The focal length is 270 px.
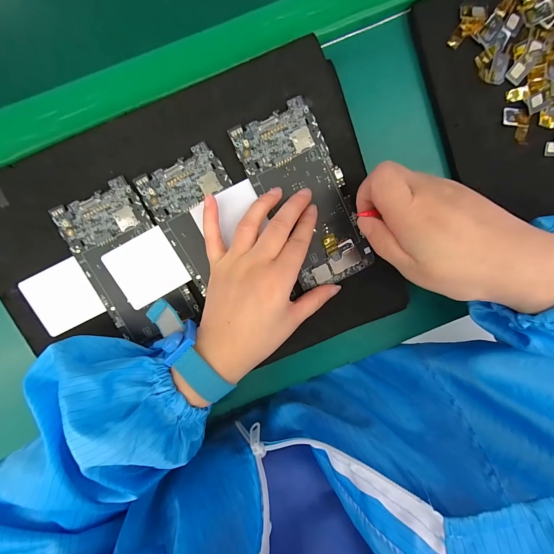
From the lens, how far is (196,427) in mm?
202

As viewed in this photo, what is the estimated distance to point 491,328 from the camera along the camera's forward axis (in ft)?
0.685

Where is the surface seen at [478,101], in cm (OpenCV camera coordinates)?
(19.2, -16.8, 26.0)

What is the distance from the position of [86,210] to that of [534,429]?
1.253 feet

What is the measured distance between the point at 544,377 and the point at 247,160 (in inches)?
11.26

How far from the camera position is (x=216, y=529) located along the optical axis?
182mm

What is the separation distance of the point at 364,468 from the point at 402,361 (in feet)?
0.453

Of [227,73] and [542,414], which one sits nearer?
[542,414]

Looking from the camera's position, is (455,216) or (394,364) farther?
(394,364)

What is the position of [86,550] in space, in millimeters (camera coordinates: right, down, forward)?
(-129, 186, 184)

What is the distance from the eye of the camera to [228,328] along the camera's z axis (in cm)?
19.9

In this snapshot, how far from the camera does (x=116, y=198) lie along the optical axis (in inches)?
9.01

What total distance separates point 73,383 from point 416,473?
9.35 inches

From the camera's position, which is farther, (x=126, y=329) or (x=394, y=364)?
(x=394, y=364)

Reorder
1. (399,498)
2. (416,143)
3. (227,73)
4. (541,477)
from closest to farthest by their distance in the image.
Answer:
(399,498)
(541,477)
(227,73)
(416,143)

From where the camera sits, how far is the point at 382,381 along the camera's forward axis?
0.280m

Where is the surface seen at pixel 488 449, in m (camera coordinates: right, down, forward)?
(0.160, 0.131, 0.206)

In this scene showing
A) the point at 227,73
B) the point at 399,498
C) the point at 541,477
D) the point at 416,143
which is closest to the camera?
the point at 399,498

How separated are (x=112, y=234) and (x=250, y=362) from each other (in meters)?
0.159

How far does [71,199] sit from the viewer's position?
0.227 meters

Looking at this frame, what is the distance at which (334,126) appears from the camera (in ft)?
0.768

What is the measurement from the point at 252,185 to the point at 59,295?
0.680ft

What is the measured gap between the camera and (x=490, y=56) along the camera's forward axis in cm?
25.2
